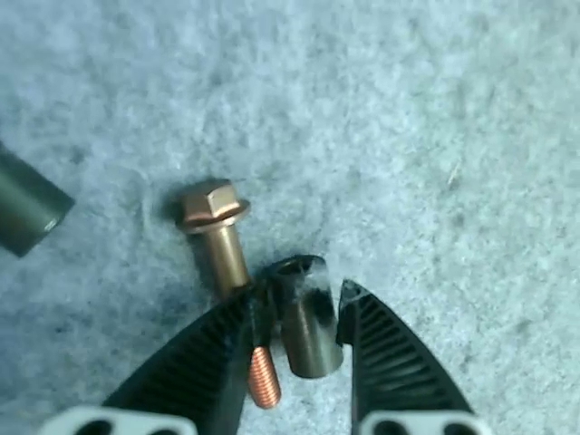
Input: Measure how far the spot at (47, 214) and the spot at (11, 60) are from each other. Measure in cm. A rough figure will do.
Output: Looks like 4 cm.
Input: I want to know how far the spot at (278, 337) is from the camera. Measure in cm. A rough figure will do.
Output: It's 13 cm away.
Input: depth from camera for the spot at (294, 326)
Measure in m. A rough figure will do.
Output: Roughly 0.11 m.
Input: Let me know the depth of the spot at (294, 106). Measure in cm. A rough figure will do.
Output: I'd say 12 cm.
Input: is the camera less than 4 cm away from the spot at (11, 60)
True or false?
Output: False.
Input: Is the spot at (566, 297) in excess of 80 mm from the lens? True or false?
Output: True.
